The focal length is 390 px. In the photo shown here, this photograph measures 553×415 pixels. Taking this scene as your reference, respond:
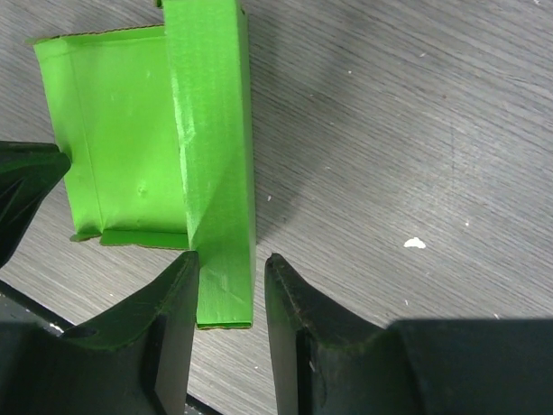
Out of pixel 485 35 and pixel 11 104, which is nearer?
pixel 485 35

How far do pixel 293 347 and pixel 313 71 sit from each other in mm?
157

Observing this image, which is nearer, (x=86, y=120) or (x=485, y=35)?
(x=485, y=35)

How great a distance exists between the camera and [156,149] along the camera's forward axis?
0.224m

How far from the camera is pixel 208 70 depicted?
120 mm

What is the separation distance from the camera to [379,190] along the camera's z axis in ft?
0.700

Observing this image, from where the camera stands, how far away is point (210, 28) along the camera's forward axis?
0.116m

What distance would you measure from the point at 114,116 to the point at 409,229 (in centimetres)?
17.8

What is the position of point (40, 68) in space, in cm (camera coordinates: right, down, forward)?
(-14.2, -8.4, 22.1)

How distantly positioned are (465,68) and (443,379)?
18.8 cm

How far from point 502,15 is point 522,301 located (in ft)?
0.474

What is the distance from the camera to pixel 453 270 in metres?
0.222

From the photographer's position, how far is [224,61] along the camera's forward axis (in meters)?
0.119

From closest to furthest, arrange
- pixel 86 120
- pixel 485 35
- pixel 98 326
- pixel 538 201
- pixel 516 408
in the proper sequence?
pixel 516 408 < pixel 98 326 < pixel 485 35 < pixel 538 201 < pixel 86 120

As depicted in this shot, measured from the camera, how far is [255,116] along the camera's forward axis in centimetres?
21.1

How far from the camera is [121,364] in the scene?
0.049 metres

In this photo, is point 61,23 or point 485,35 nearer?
point 485,35

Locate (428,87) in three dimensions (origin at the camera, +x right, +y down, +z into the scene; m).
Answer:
(0.072, -0.057, 0.193)

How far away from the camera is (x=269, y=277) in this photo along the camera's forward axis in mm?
120

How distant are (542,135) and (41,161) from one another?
0.831ft

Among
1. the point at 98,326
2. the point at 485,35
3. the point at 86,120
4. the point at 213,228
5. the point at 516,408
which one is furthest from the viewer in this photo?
the point at 86,120

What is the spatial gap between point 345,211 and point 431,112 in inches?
2.56

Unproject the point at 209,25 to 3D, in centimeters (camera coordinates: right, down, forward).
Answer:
(-2.0, -5.4, 11.6)
